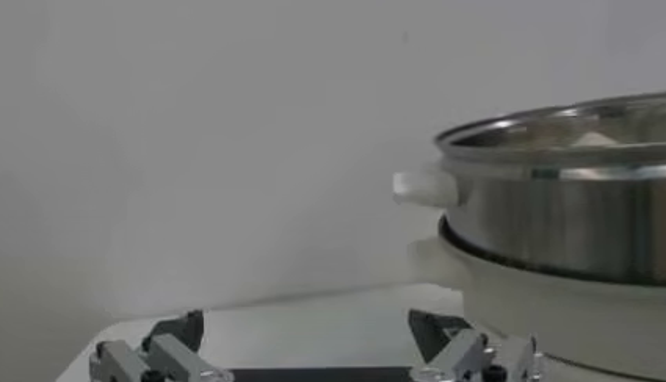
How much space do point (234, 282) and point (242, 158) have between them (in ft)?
0.566

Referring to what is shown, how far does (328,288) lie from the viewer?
707 mm

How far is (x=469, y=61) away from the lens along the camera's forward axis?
656 mm

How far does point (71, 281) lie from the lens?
2.274ft

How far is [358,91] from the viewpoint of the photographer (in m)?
0.659

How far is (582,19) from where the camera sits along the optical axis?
650 mm

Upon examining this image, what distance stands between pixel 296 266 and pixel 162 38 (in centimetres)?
34.7

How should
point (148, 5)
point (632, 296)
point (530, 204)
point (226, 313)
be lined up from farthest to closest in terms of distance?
point (226, 313) → point (148, 5) → point (530, 204) → point (632, 296)

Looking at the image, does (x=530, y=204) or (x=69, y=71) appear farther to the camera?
(x=69, y=71)

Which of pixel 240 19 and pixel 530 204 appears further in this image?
pixel 240 19

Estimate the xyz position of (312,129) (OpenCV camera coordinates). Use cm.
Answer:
(-2.8, -7.9, 66.6)

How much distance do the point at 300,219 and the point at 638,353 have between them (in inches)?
18.00

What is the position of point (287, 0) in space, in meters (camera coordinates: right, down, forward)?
(-0.057, -0.234, 0.635)

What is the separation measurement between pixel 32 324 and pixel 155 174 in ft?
0.976

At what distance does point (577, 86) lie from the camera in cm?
66.7

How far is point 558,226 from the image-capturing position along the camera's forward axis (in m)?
0.290

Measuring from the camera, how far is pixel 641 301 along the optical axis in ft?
0.892

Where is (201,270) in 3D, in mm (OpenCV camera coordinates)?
(-183, 109, 696)

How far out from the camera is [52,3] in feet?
2.047

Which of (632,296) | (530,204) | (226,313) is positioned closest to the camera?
(632,296)

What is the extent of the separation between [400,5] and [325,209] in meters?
0.270

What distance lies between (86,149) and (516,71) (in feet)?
1.839

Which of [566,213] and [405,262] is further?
[405,262]
